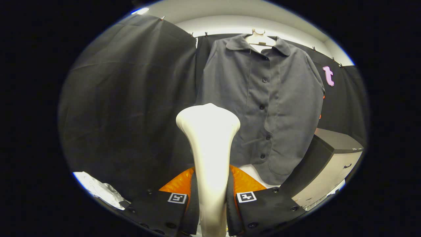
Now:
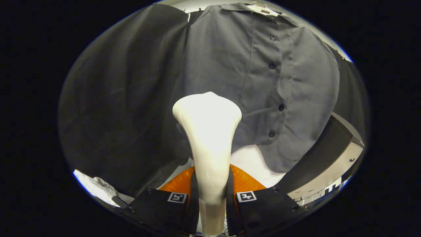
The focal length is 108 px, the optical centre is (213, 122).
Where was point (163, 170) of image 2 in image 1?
hidden
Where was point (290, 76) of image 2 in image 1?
[276, 113]
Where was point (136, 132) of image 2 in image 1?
[150, 153]
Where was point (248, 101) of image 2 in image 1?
[244, 135]
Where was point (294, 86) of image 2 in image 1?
[279, 120]
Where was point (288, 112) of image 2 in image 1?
[274, 140]
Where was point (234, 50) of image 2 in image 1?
[235, 97]
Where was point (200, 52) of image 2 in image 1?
[211, 98]
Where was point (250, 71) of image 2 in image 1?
[246, 113]
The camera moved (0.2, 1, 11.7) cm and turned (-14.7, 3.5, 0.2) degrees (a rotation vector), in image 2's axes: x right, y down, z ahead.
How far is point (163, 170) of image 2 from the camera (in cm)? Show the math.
In image 1: hidden, so can't triangulate
Depth ≈ 101.9 cm
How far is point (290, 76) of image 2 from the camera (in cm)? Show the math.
In image 1: (276, 113)
Lens distortion: too large to triangulate
Depth ≈ 17.7 cm
